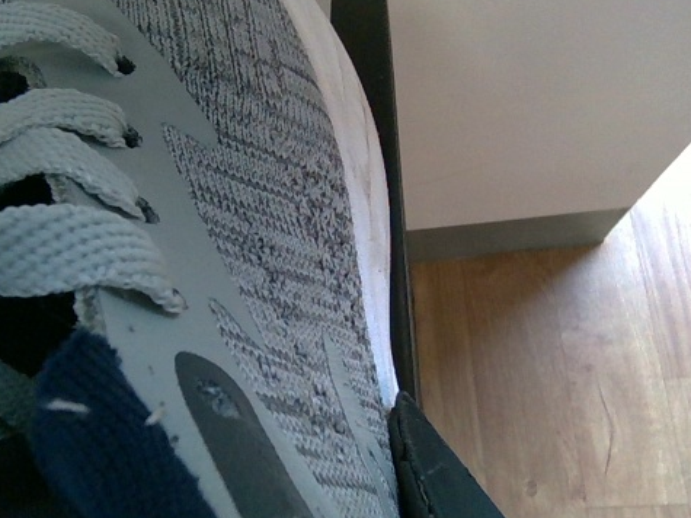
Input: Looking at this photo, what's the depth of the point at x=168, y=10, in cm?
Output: 9.0cm
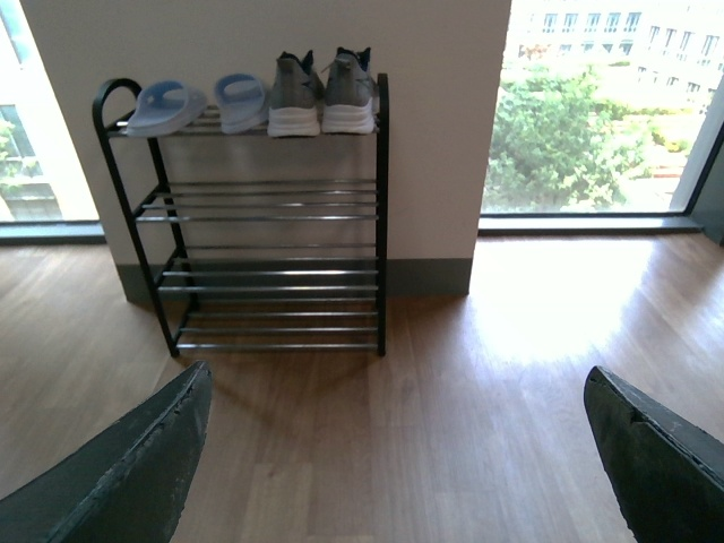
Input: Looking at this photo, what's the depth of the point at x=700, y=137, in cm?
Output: 139.3cm
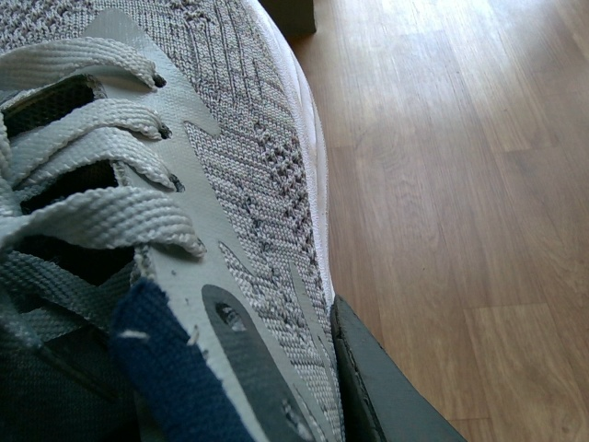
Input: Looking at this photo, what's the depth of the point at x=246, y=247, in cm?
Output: 7.8cm
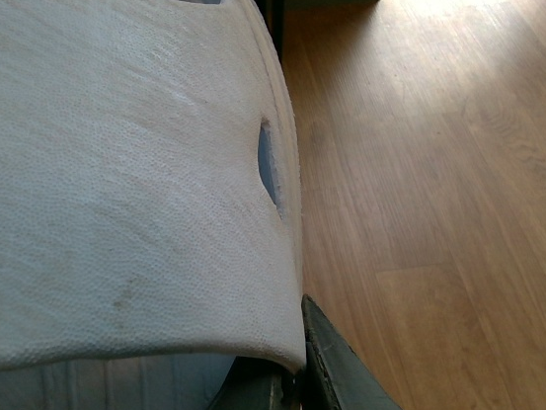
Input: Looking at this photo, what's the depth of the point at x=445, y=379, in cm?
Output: 46.1cm
